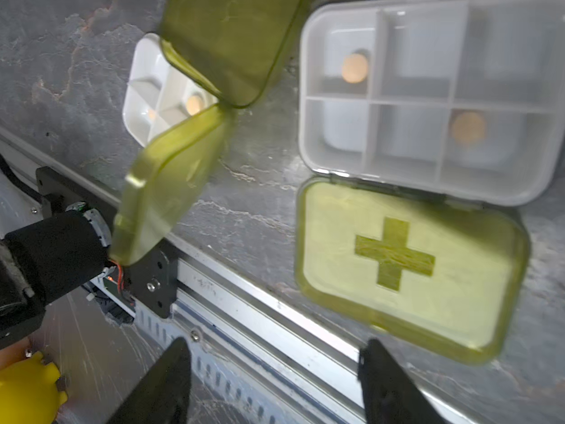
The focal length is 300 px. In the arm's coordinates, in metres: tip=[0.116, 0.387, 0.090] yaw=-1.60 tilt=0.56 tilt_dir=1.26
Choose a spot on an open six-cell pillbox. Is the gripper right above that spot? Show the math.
Open six-cell pillbox: at (440, 93)
Spot straight below the gripper: (357, 243)
Offset right in the image ≈ 0.028 m
Offset up in the image ≈ 0.071 m
Image right, in the arm's axes = (cos(yaw), sin(yaw)) = (cos(-1.60), sin(-1.60)) = (-0.029, -1.000)
Image up, in the arm's axes = (-sin(yaw), cos(yaw)) = (1.000, -0.029)
Move = offset right × image right + offset up × image up = 0.028 × (-0.029, -1.000) + 0.071 × (1.000, -0.029) = (0.070, -0.030) m
Goal = tip + move = (0.116, 0.387) + (0.070, -0.030) = (0.186, 0.357) m
Length of the move = √(0.070² + (-0.030)²) = 0.076 m
Lined up (within 0.02 m)? 0.076 ≥ 0.02, so no
